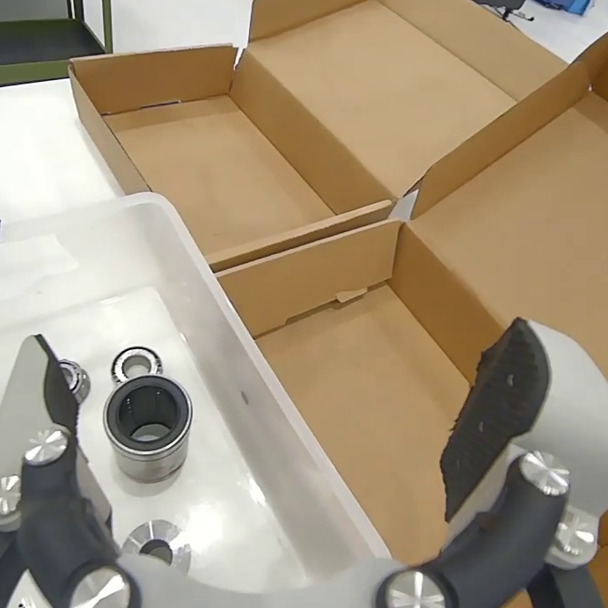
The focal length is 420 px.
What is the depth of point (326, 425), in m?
0.34
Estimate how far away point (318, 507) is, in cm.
24.0
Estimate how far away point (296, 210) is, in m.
0.47
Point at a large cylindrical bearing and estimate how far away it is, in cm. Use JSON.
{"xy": [148, 413], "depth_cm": 27.8}
